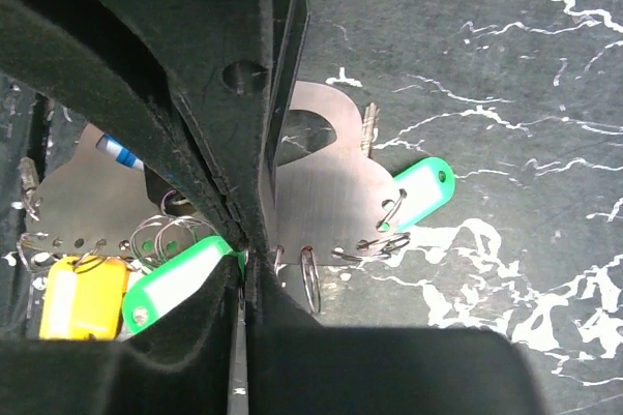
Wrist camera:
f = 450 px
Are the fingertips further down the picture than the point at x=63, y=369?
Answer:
no
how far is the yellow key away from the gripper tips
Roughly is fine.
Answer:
0.09 m
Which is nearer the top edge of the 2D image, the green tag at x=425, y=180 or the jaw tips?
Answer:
the green tag at x=425, y=180
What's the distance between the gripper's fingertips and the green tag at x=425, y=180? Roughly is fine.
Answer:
0.09 m
